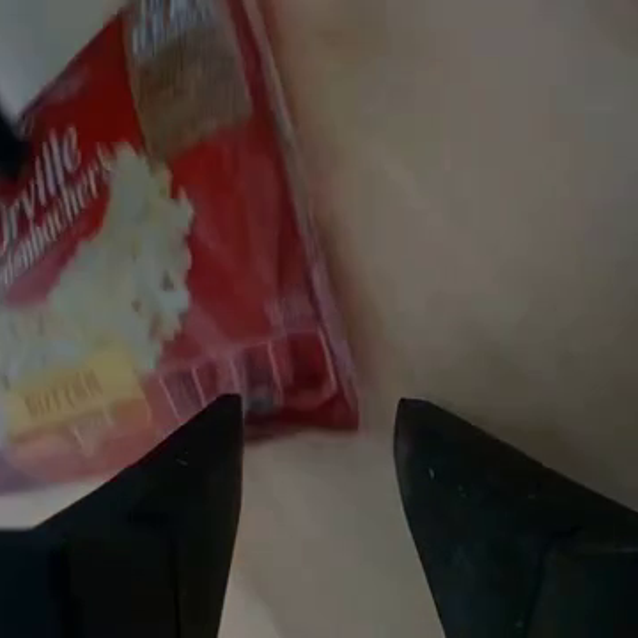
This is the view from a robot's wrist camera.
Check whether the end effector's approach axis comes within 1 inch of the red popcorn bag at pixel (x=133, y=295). No
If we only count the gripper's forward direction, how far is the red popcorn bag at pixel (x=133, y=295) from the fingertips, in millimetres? Roughly 30 millimetres
